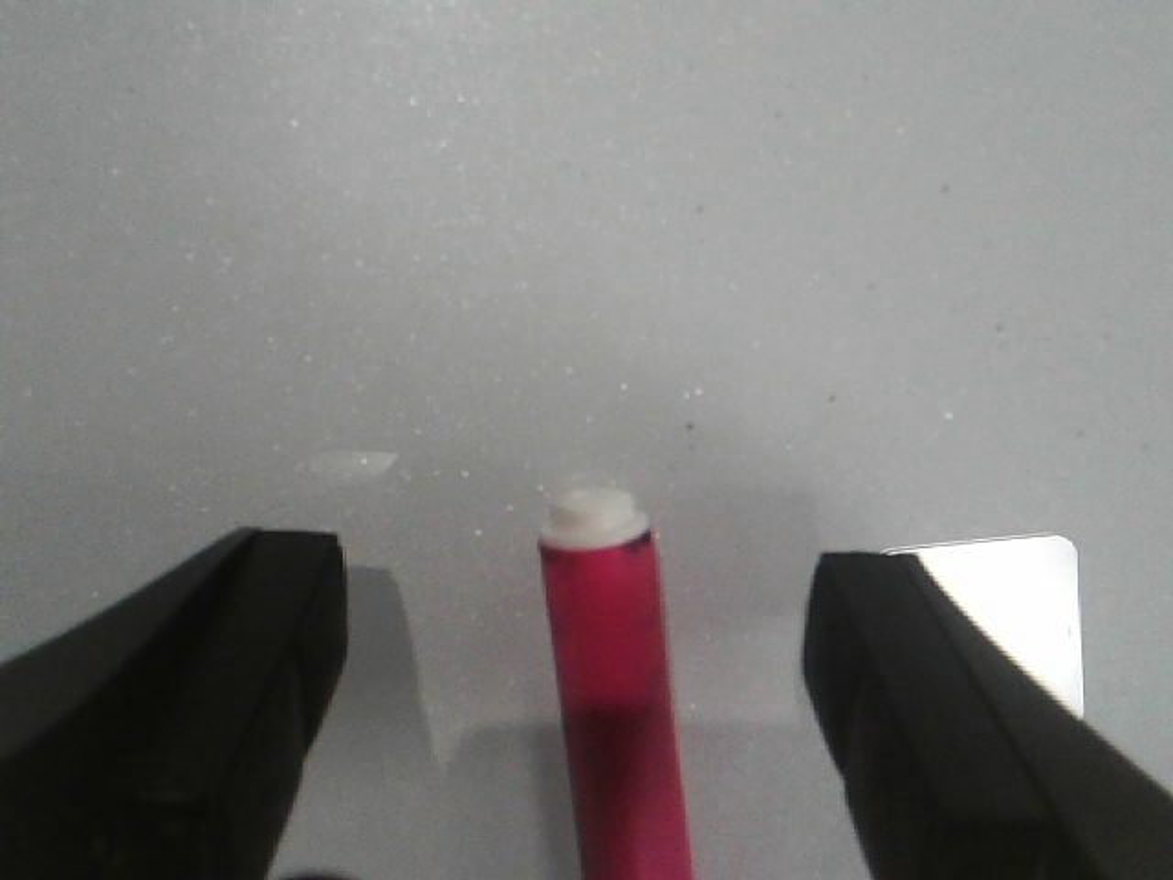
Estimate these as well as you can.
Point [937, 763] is 2.1 inches above the work surface.
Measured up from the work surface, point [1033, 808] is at 2.3 inches.
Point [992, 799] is 2.3 inches above the work surface.
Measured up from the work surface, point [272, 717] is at 1.8 inches.
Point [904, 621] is 1.4 inches above the work surface.
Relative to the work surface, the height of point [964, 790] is 2.3 inches.
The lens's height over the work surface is 5.0 inches.
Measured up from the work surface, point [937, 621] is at 1.4 inches.
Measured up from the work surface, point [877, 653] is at 1.6 inches.
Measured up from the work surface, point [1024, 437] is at 0.0 inches.
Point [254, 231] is 0.0 inches above the work surface.
